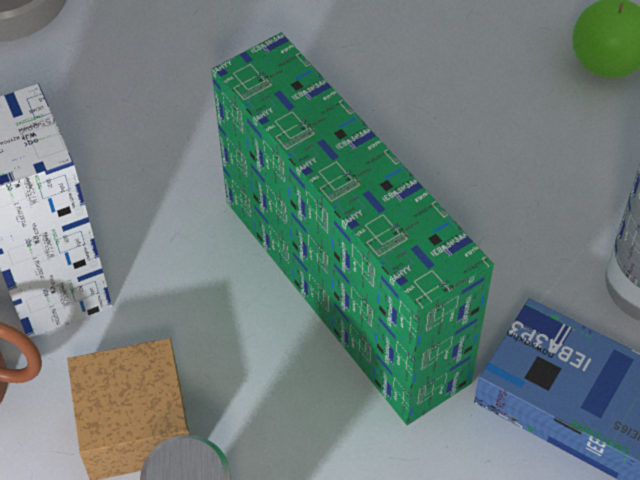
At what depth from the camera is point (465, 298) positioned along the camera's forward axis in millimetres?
844

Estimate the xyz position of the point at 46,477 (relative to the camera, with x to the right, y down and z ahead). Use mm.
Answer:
(-189, 164, 928)

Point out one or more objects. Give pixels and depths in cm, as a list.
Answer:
- box [351, 227]: 84.6 cm

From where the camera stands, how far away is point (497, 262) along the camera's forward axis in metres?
1.022

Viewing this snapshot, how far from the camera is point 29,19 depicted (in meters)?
1.136

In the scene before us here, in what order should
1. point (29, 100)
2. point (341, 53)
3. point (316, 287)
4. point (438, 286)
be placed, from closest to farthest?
1. point (438, 286)
2. point (29, 100)
3. point (316, 287)
4. point (341, 53)

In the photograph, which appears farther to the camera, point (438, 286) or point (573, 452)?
point (573, 452)

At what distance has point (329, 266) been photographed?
0.917 metres

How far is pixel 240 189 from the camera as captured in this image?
3.297 ft

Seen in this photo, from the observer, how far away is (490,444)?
93.9cm

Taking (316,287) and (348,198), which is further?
(316,287)

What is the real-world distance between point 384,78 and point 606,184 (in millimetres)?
205

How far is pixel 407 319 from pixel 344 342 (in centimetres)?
14.3

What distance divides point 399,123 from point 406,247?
279mm

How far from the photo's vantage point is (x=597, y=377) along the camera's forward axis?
92.4 centimetres

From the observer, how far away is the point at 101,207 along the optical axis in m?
1.054

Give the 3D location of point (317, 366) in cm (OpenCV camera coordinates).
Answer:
(-0.2, 9.2, 97.4)

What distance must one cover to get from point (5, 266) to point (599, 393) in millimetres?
413
